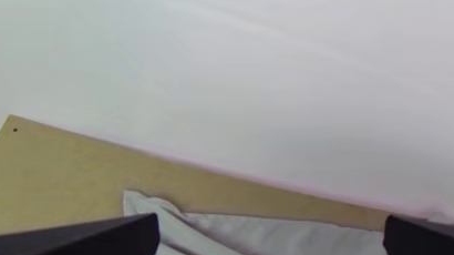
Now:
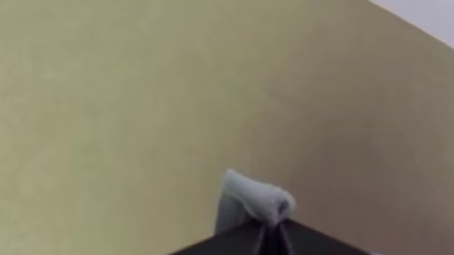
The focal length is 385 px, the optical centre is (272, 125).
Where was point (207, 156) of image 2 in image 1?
out of view
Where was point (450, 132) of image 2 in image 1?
[272, 242]
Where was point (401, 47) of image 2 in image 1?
[238, 198]
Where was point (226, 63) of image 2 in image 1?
hidden
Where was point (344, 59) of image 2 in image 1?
[201, 214]
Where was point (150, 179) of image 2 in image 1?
out of view
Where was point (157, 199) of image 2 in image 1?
out of view
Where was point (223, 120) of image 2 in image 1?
out of view
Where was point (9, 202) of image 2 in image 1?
out of view
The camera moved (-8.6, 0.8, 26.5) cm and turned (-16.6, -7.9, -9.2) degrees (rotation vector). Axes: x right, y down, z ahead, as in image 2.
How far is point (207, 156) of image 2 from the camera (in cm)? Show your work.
Match in image 1: out of view, so can't triangulate
Depth ≈ 20.6 cm
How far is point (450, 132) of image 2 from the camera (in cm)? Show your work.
Match in image 1: (272, 242)
Lens distortion: too large to triangulate
Depth ≈ 29.3 cm
